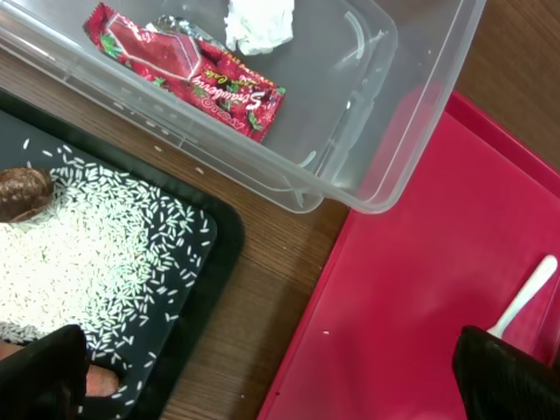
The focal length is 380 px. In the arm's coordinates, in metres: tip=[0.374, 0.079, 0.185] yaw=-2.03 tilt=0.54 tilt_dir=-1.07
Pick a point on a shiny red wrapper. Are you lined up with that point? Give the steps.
Shiny red wrapper: at (191, 74)
Where the gripper would land: (185, 249)
Gap right in the picture ~ 0.001 m
Gap up in the picture ~ 0.126 m
Picture right, in the arm's axes = (cos(yaw), sin(yaw)) = (cos(-2.03), sin(-2.03)) = (-0.443, -0.896)
Picture up, in the arm's axes = (-sin(yaw), cos(yaw)) = (0.896, -0.443)
Move = gap right * picture right + gap up * picture up = 0.001 * (-0.443, -0.896) + 0.126 * (0.896, -0.443) = (0.112, -0.057) m
New position = tip + move = (0.374, 0.079) + (0.112, -0.057) = (0.486, 0.022) m
Length of the move = sqrt(0.112**2 + (-0.057)**2) = 0.126 m
Lined up (within 0.02 m)? 0.126 >= 0.02, so no
